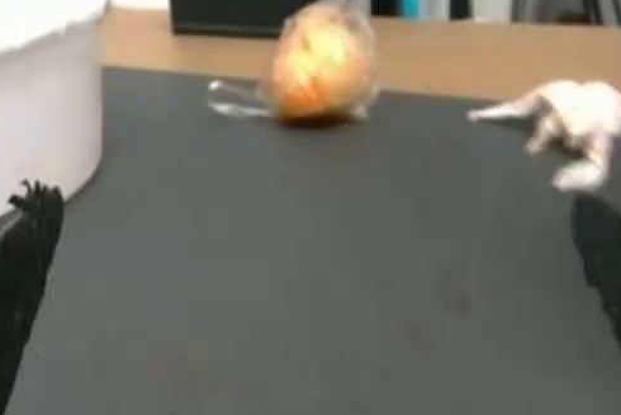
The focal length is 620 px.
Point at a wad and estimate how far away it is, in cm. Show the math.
Position in the image: (572, 121)
Endpoints: (532, 153), (591, 80)
Size in the image = sqrt((591 - 532)^2 + (153 - 80)^2) = 94 px
Actual size ≈ 6.8 cm
Distance = focal length * actual size / size in the image = 620 * 6.8 / 94 = 44.9 cm
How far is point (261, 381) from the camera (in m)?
0.270
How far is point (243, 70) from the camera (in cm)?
63.2
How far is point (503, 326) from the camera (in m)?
0.283
